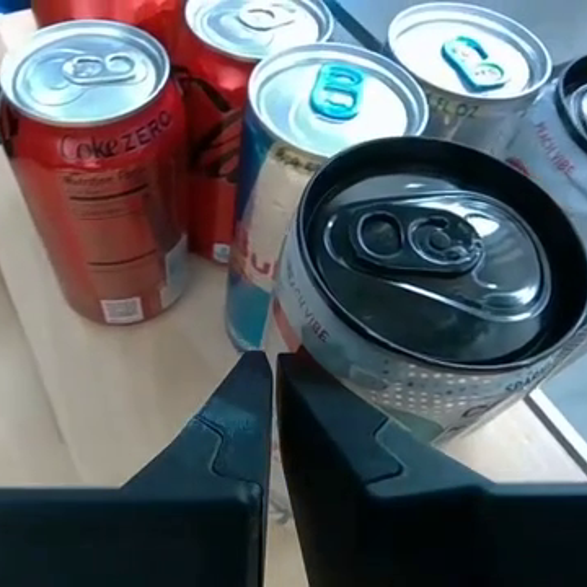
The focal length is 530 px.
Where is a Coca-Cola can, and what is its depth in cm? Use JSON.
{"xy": [90, 106], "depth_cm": 16.2}
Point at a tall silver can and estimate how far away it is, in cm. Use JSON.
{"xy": [473, 56], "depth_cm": 16.7}
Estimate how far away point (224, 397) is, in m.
0.083
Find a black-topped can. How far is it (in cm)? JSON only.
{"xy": [429, 299], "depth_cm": 10.0}
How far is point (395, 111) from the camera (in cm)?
15.2
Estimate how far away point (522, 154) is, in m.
0.130
